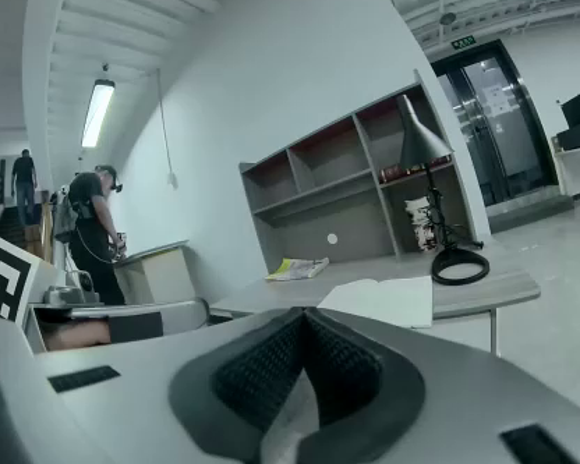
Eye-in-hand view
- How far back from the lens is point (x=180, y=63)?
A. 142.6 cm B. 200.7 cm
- A
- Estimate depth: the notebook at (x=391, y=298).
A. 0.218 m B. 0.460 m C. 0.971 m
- B
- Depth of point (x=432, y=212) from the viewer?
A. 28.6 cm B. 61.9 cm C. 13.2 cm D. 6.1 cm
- B
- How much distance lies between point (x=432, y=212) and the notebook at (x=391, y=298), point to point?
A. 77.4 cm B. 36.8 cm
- B
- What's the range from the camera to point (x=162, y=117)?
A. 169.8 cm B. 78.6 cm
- A
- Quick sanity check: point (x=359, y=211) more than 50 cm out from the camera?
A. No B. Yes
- B
